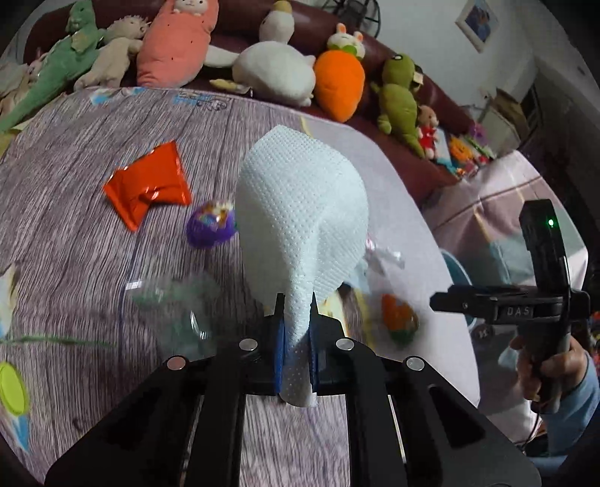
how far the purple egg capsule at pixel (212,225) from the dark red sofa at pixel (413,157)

~957 millimetres.

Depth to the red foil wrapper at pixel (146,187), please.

~195 millimetres.

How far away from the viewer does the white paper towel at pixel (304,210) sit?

~102 millimetres.

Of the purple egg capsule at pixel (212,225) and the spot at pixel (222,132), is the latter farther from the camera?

Yes.

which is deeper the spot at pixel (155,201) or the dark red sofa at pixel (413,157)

The dark red sofa at pixel (413,157).

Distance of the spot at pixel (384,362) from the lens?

~71 millimetres.

